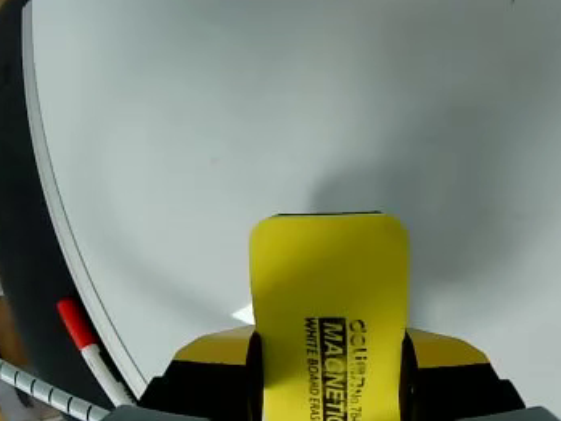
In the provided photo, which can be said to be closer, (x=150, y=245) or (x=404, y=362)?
(x=404, y=362)

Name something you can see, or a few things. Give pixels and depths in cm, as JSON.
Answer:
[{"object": "eraser", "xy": [327, 322], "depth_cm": 9.6}, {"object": "marker", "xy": [81, 344], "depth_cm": 20.0}]

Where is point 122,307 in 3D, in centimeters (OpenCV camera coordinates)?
(-10.1, 6.2, 19.3)

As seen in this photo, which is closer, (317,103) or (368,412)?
(368,412)

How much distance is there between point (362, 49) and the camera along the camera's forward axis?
6.42 inches

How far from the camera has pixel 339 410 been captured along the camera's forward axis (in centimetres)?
9.7

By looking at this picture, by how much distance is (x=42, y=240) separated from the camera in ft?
0.704

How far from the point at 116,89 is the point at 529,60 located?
0.852ft

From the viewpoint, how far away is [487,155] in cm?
14.7

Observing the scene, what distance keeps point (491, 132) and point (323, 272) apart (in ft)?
0.399

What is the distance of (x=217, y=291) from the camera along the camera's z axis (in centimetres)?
17.8

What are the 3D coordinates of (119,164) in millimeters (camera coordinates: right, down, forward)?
(-102, -27, 195)

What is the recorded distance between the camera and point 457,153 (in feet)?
0.496

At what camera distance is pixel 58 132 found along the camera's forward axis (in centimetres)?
21.2

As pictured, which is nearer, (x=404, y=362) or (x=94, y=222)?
(x=404, y=362)

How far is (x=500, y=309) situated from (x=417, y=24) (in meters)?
0.162

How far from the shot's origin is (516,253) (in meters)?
0.143

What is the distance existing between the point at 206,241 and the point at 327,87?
104 mm
